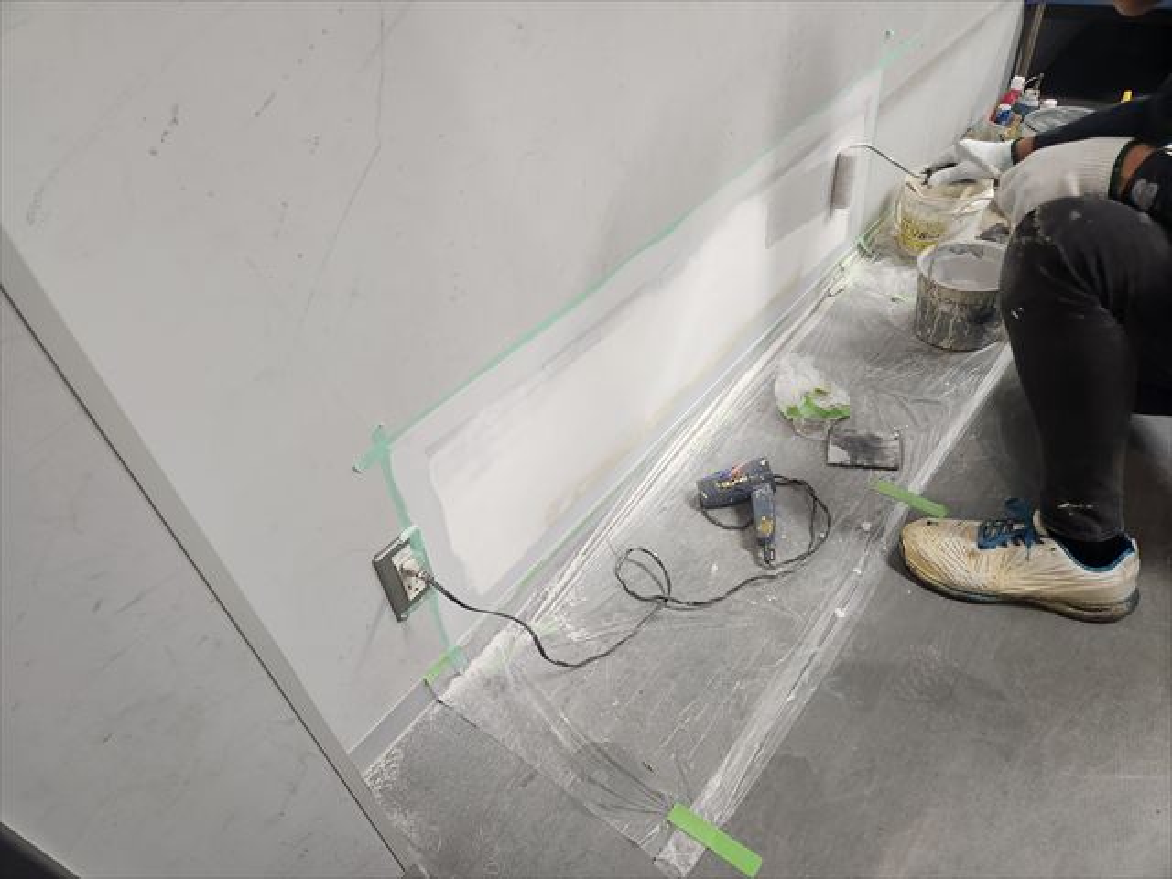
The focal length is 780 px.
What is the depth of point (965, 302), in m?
1.534
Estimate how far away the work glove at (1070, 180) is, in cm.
107.0
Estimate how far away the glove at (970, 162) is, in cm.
155.0
